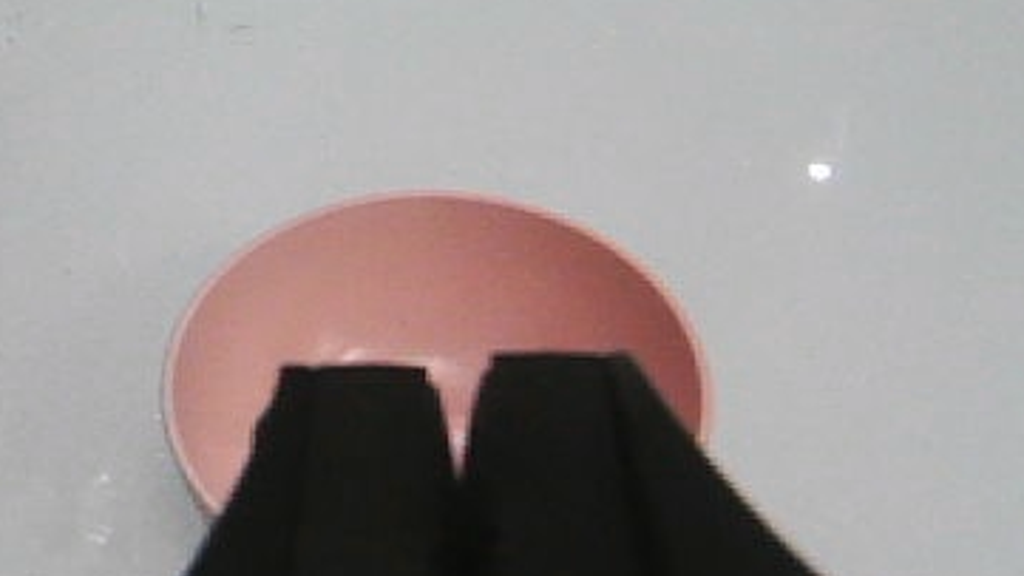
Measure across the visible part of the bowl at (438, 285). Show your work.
Physical size ≈ 13.4 cm
Edges: (167, 373), (669, 297)
Size in the image = √((669 - 167)² + (373 - 297)²) = 508 px
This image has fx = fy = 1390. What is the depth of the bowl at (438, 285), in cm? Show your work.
Distance = focal length · physical size / size in the image = 1390 · 13.4 / 508 = 36.7 cm
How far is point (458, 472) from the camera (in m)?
0.099
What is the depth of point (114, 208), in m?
0.482
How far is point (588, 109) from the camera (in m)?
0.540
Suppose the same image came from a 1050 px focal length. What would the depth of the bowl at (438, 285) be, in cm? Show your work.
Distance = focal length · physical size / size in the image = 1050 · 13.4 / 508 = 27.7 cm
